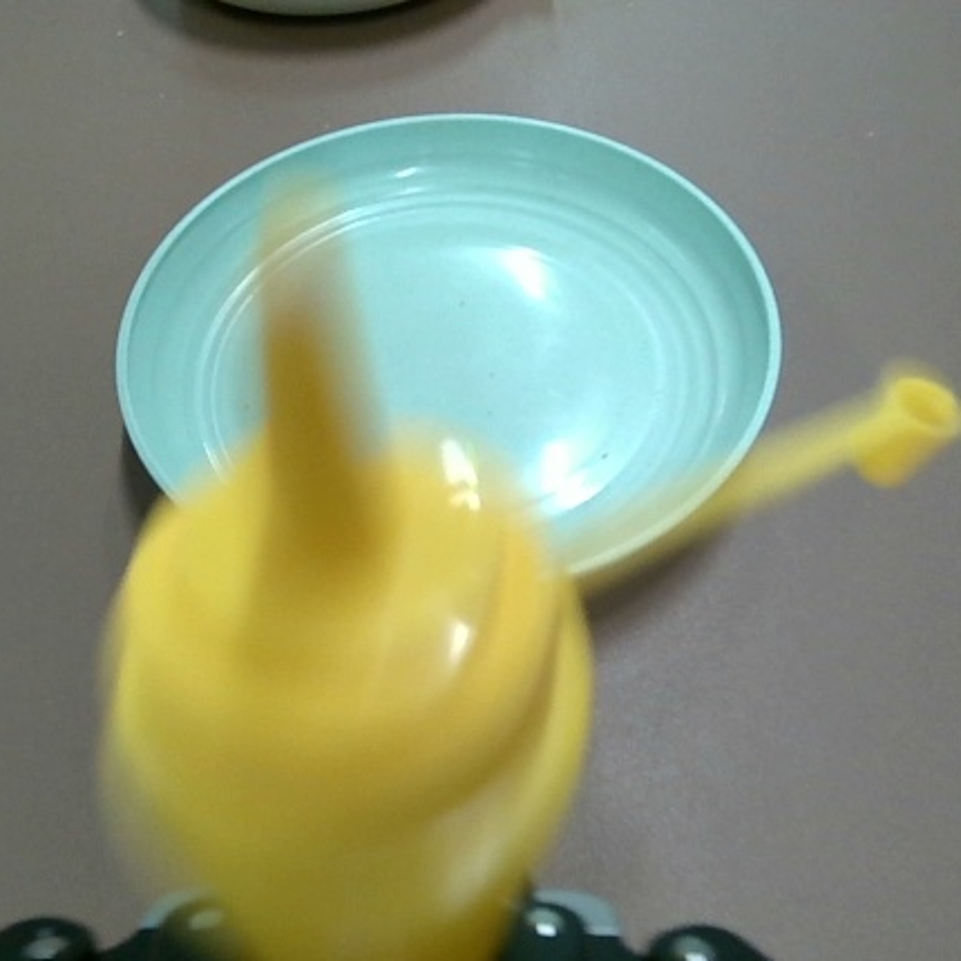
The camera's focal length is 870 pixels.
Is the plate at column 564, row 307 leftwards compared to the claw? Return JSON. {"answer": false}
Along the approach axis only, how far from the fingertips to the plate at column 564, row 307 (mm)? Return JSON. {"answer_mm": 141}
